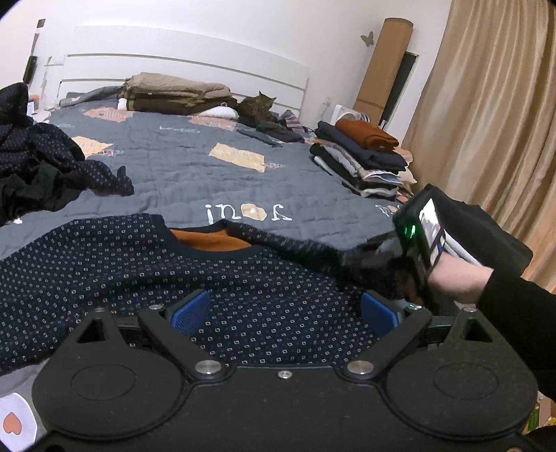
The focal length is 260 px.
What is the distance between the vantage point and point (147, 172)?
0.549 m

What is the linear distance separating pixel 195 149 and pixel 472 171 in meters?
1.538

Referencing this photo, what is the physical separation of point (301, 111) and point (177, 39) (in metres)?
1.114

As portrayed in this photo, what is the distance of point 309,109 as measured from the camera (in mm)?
1948

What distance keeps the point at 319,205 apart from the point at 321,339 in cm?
43.3

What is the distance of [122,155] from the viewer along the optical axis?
601 millimetres

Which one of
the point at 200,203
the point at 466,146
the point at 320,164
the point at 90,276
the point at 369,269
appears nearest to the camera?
the point at 90,276

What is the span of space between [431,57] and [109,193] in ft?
7.144

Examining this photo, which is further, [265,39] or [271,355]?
[265,39]

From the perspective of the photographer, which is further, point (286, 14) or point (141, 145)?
point (286, 14)

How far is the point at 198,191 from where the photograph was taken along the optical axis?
1.805 ft

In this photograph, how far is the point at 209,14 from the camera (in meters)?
1.192

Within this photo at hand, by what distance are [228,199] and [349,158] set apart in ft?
1.769

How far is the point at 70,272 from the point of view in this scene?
23.0 centimetres

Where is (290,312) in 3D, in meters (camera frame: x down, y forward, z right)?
(0.107, 0.322, 0.006)

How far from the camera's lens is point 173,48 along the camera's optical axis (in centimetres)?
121.1

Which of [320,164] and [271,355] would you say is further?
[320,164]

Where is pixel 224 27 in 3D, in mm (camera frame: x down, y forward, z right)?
(-1314, 1288, -400)

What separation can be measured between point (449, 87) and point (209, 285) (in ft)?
6.293

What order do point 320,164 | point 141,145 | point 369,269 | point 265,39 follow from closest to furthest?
point 369,269
point 141,145
point 320,164
point 265,39

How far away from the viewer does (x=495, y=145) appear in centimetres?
111.8

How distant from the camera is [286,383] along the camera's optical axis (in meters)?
0.054

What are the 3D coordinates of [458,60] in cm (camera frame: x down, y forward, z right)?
(-117.7, 122.3, 121.1)
